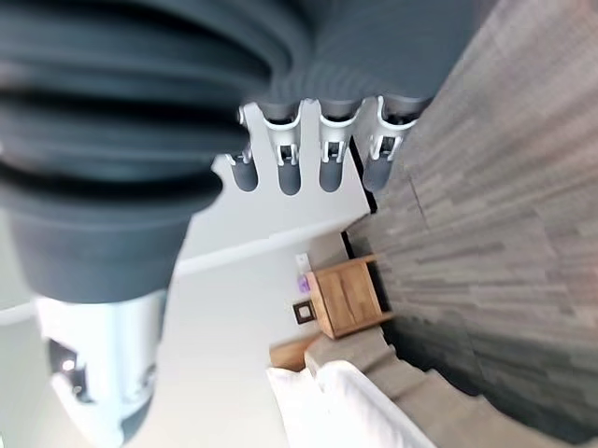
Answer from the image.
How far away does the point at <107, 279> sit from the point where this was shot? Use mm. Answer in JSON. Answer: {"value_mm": 80}
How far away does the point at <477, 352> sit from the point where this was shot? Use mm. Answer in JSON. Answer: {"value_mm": 1063}
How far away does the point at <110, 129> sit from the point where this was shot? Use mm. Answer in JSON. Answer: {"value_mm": 56}
